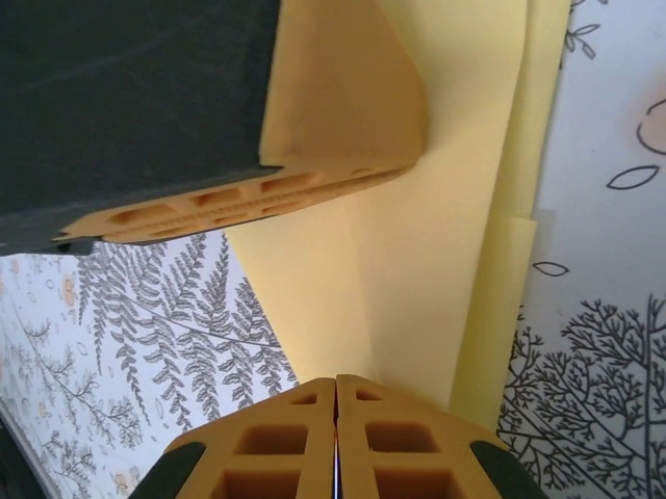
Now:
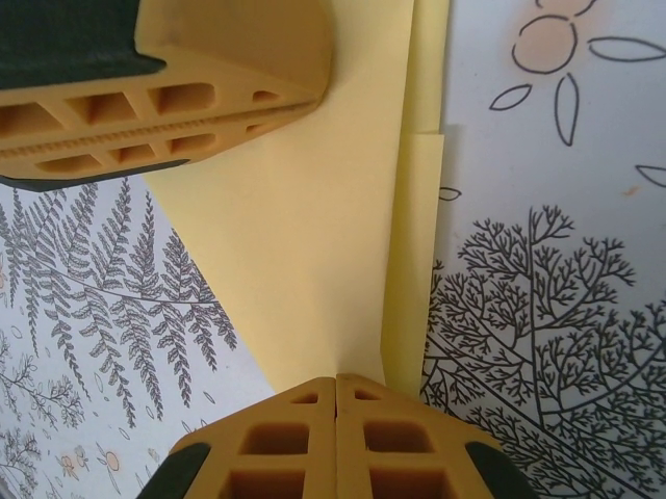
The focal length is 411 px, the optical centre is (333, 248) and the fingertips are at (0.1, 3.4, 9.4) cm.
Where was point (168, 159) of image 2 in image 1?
[256, 217]
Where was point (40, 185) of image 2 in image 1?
[141, 243]
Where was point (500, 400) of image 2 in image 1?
[603, 492]
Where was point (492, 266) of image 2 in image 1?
[601, 350]
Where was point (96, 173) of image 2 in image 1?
[192, 231]
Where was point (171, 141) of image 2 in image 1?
[266, 208]
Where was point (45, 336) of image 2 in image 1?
[109, 356]
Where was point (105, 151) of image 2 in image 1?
[209, 220]
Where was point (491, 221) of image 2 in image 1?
[602, 303]
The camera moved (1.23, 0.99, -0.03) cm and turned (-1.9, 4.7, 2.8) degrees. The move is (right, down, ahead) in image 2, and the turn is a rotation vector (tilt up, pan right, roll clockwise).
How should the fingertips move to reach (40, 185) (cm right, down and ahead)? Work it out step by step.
Match in image 1: (141, 243)
Lens distortion: small
Without the rotation = (141, 243) rotated by (1.9, -4.7, -2.8) degrees = (98, 239)
Disparity in x = 98 - 40 = 58 px
Pixels from centre = 98 - 333 = -235 px
Depth = (focal length * move right - pixels from centre * move ahead) / disparity = (411 * 1.23 - (-235) * (-0.03)) / 58 = (505.53 - 7.05) / 58 = 498.48 / 58 = 8.6 cm
Right of the camera = (x - centre x) * depth / focal length = (40 - 333) * 8.6 / 411 = -6.1 cm
Down from the camera = (y - centre y) * depth / focal length = (185 - 248) * 8.6 / 411 = -1.3 cm
From the fingertips = (right, down, depth) - fingertips = (-6.1, -1.3, 8.6) - (0.1, 3.4, 9.4) = (-6.2, -4.7, -0.8) cm
Would the fingertips close on that exact spot? no
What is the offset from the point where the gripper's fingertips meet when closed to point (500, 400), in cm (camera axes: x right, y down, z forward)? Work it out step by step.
Match in image 1: (603, 492)
Lens distortion: small
Without the rotation = (603, 492) rotated by (1.9, -4.7, -2.8) degrees = (563, 451)
Disparity in x = 563 - 500 = 63 px
Pixels from centre = 563 - 333 = 230 px
Depth = (focal length * move right - pixels from centre * move ahead) / disparity = (411 * 1.23 - 230 * (-0.03)) / 63 = (505.53 - (-6.9)) / 63 = 512.43 / 63 = 8.1 cm
Right of the camera = (x - centre x) * depth / focal length = (500 - 333) * 8.1 / 411 = 3.3 cm
Down from the camera = (y - centre y) * depth / focal length = (400 - 248) * 8.1 / 411 = 3.0 cm
From the fingertips = (right, down, depth) - fingertips = (3.3, 3.0, 8.1) - (0.1, 3.4, 9.4) = (3.2, -0.4, -1.3) cm
Would the fingertips close on that exact spot? maybe
